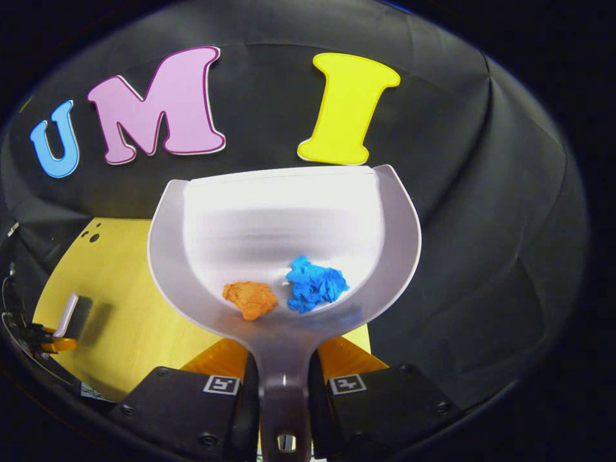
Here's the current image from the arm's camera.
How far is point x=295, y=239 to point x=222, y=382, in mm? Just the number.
131
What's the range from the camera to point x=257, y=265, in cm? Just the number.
16.3
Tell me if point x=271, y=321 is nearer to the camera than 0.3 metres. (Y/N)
Y
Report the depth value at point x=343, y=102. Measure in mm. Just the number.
311
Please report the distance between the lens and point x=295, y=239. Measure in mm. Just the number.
170
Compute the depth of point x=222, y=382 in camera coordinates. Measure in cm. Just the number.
5.7
